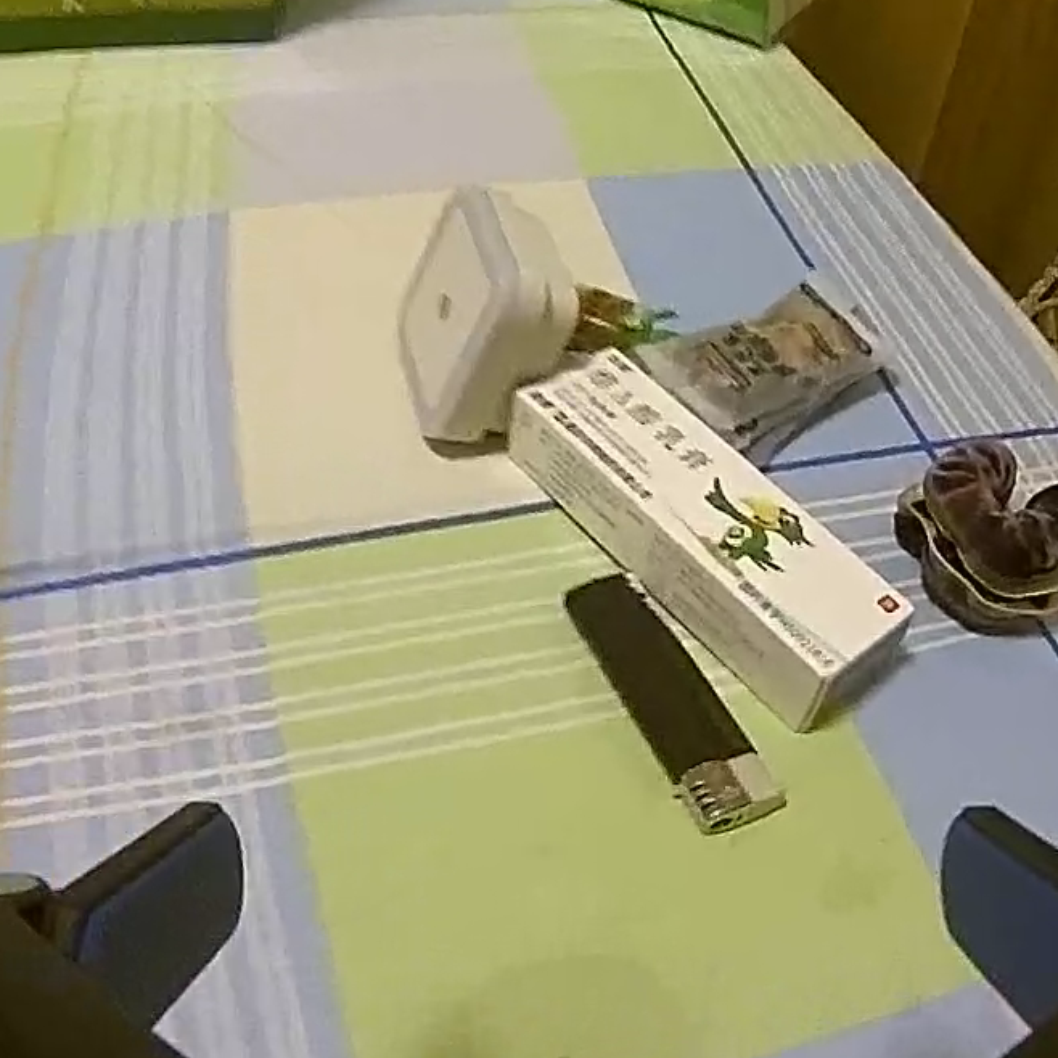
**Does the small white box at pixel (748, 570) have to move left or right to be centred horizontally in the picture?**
left

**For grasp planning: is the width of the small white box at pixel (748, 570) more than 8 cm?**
no

